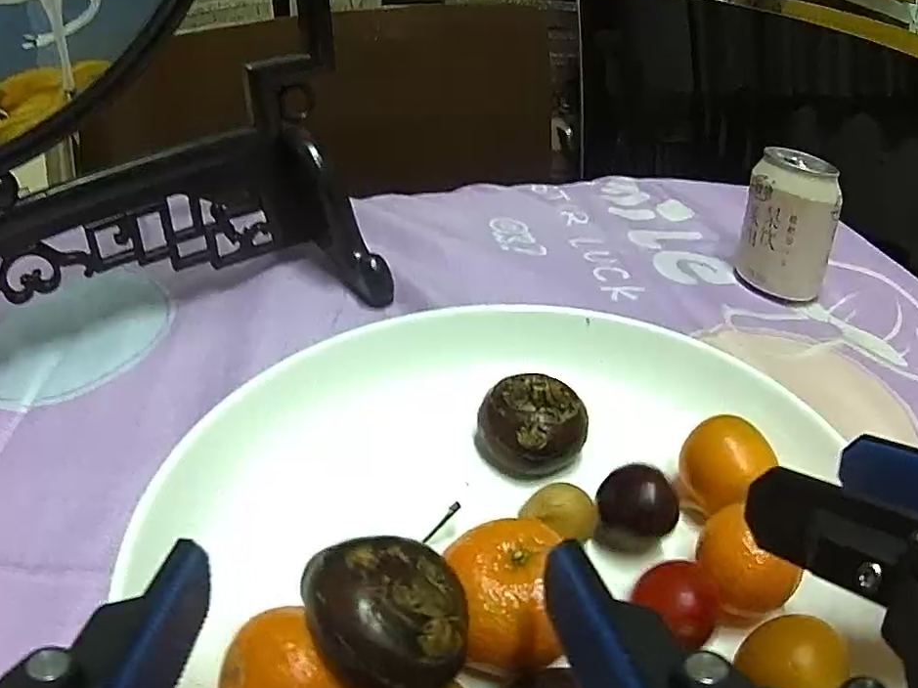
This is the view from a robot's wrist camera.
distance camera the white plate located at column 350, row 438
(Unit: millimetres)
234 millimetres
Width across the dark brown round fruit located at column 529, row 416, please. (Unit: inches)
1.6 inches
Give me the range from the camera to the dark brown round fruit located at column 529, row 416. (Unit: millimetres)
211 millimetres
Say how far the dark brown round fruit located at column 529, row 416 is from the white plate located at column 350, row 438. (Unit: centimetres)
7.0 centimetres
